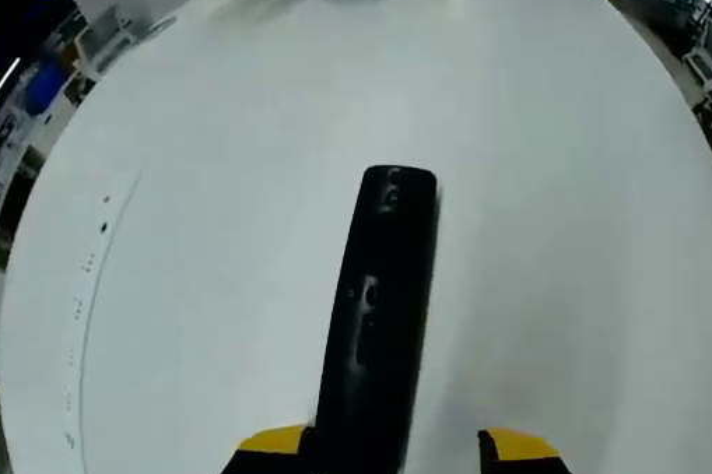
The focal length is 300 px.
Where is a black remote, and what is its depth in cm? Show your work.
Position in the image: (375, 341)
Edges: (332, 320), (421, 334)
Size in pixels = √((421 − 332)² + (334 − 320)²) = 90 px
True size ≈ 3.9 cm
Distance = focal length × true size / size in pixels = 300 × 3.9 / 90 = 13.0 cm
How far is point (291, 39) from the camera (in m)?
0.200
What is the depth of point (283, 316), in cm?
13.7
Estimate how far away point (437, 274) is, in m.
0.141
